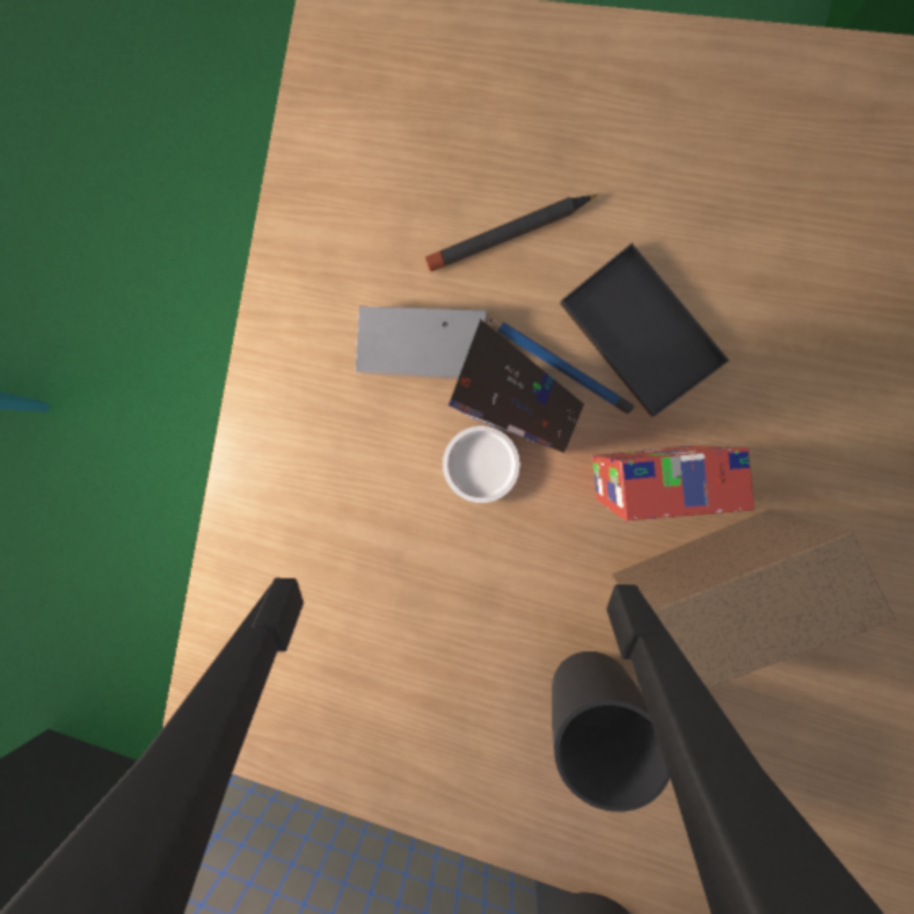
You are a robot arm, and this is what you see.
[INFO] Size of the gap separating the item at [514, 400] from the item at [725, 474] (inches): 0.8
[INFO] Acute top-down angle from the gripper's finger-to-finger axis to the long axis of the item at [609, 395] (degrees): 33
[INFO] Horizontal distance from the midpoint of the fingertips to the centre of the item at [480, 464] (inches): 1.2
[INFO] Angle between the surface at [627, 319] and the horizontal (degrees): 0
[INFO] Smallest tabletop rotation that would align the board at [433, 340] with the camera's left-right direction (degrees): 4
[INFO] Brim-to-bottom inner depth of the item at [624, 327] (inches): 0.3
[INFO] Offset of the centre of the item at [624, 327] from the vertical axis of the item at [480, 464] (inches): 6.6
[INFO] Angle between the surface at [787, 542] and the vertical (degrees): 0
